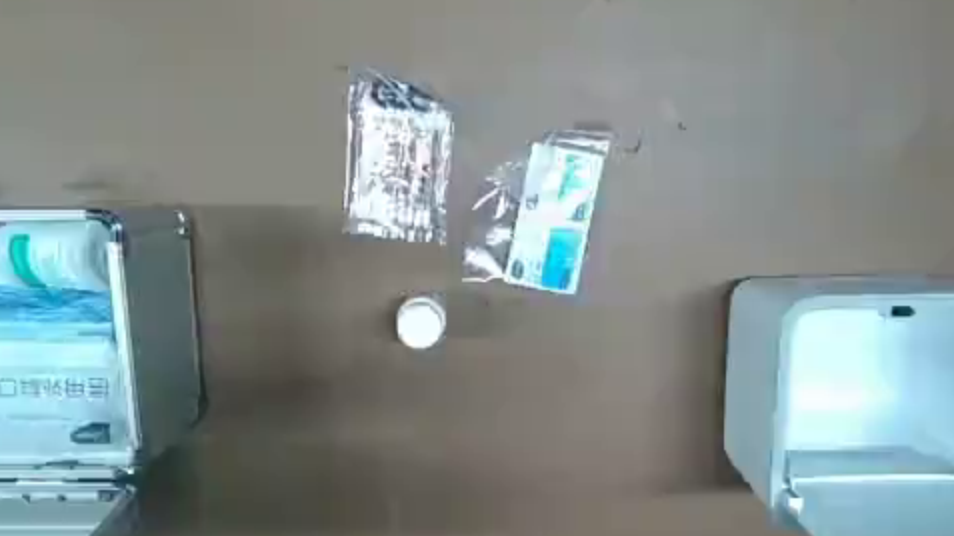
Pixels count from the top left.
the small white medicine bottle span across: 3 cm
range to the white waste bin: 57 cm
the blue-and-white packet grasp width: 8 cm
